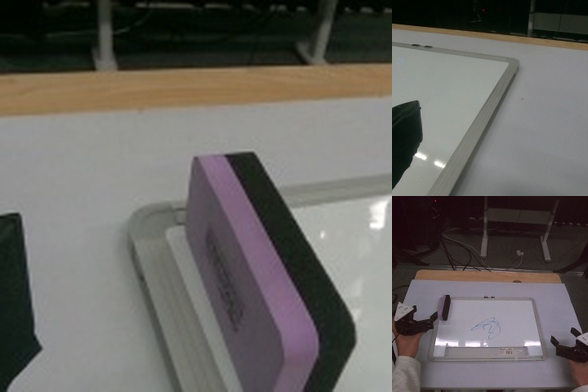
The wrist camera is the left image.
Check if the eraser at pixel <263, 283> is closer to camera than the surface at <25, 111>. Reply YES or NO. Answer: YES
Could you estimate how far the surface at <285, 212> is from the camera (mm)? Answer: 211 mm
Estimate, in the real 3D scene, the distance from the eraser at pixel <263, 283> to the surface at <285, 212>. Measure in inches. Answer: 1.6 in
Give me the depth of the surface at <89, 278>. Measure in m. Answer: 0.255 m
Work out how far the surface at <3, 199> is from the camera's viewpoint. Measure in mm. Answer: 293 mm
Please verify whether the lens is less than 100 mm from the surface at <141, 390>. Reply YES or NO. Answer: NO
